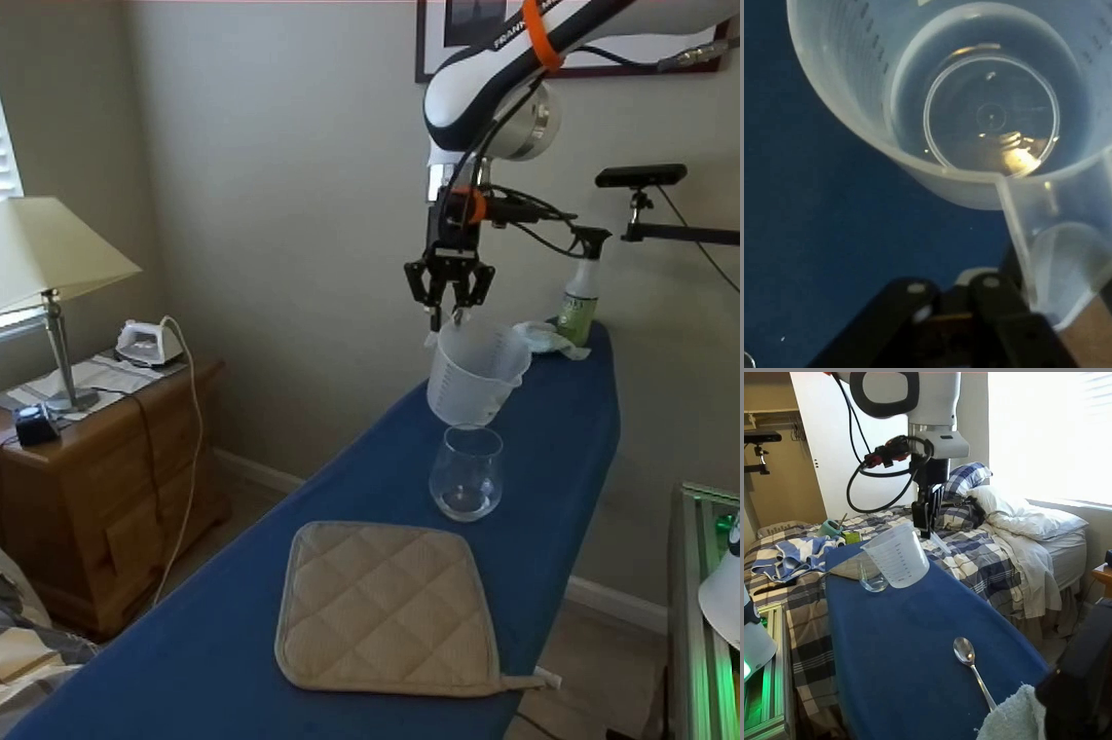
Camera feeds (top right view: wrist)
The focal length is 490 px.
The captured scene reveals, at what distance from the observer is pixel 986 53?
24.5 centimetres

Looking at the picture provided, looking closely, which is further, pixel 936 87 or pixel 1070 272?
pixel 936 87

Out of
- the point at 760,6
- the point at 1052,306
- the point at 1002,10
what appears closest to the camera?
the point at 1052,306

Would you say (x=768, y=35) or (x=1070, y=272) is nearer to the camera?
(x=1070, y=272)

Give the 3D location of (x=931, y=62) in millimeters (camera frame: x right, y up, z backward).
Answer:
(2, 59, -242)

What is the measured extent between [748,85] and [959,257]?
17.2 centimetres

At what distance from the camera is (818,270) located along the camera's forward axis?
1.088ft

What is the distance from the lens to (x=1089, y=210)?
141 mm

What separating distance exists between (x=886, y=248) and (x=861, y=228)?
22 millimetres

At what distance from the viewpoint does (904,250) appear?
33.1cm

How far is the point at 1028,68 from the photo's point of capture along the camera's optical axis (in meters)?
0.244

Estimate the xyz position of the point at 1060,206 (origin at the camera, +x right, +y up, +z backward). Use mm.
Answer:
(40, -7, -143)

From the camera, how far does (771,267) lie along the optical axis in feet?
1.084

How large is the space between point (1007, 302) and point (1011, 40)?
162 mm

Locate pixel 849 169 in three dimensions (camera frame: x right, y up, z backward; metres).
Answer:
(-0.050, 0.009, -0.324)

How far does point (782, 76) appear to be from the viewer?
0.315 metres

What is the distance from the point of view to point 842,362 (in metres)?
0.096

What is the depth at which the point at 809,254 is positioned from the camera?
330 mm

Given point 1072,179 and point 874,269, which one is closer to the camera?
point 1072,179

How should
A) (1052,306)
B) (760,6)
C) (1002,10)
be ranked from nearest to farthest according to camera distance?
(1052,306)
(1002,10)
(760,6)

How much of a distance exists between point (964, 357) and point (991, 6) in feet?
0.552

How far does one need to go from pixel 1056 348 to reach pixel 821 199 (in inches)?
10.06

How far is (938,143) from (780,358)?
0.194 meters
